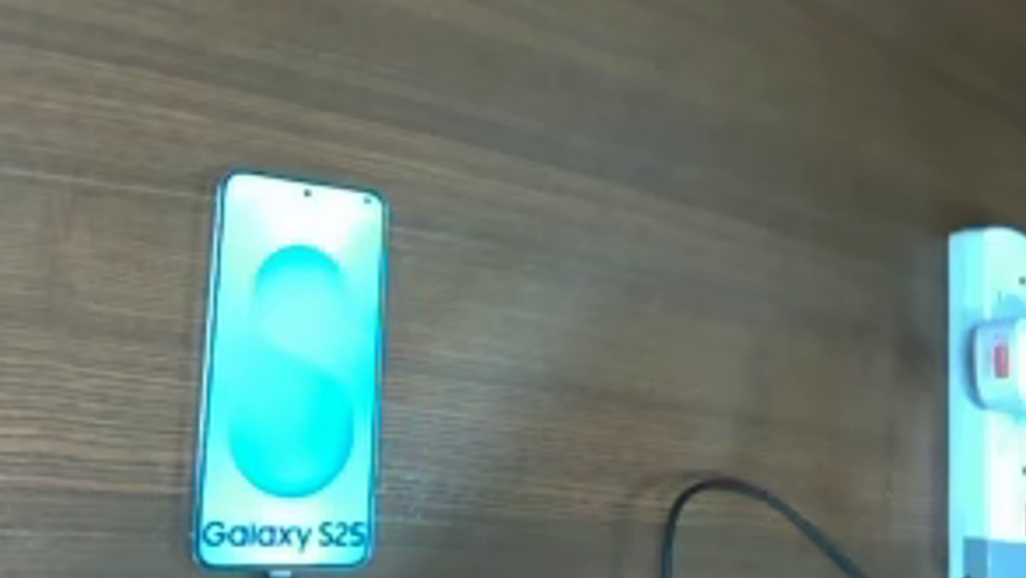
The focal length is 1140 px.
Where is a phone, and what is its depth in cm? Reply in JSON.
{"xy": [295, 296], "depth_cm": 43.4}
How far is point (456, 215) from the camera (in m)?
0.487
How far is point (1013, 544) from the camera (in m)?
0.613
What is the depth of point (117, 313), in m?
0.406
